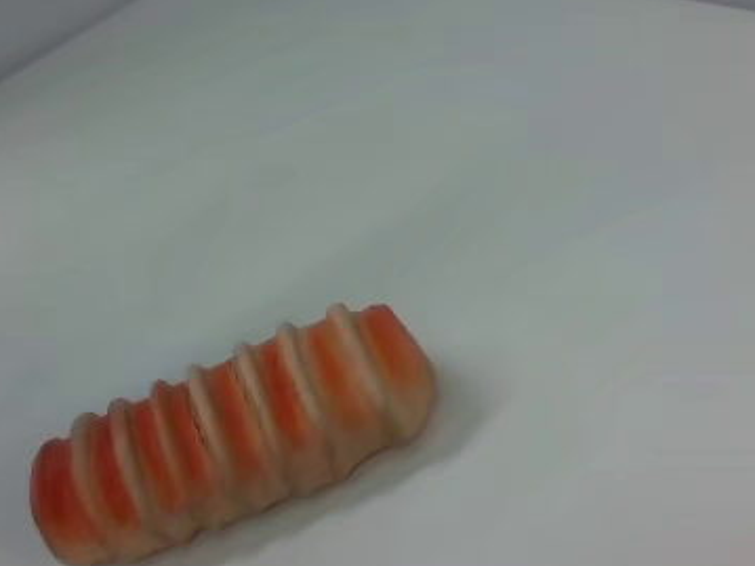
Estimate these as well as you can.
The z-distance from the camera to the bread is 42 cm.
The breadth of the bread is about 5 cm.
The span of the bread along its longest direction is 14 cm.
